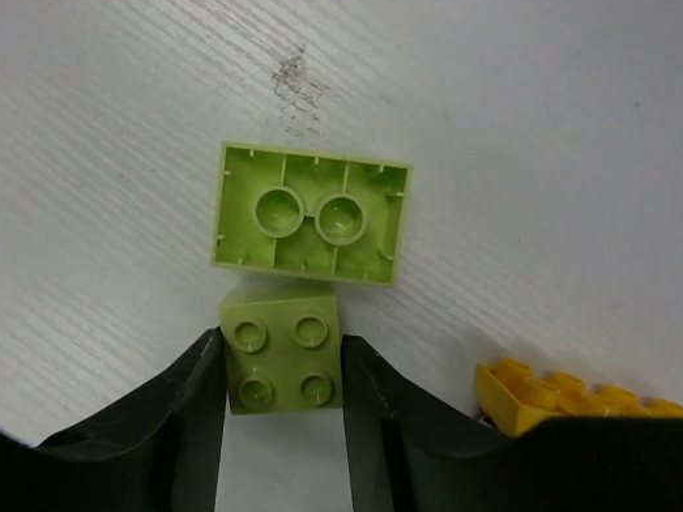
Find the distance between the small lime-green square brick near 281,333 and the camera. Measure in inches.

5.4

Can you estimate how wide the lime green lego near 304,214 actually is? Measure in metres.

0.030

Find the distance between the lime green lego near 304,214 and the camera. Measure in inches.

4.9

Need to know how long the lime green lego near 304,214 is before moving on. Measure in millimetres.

45

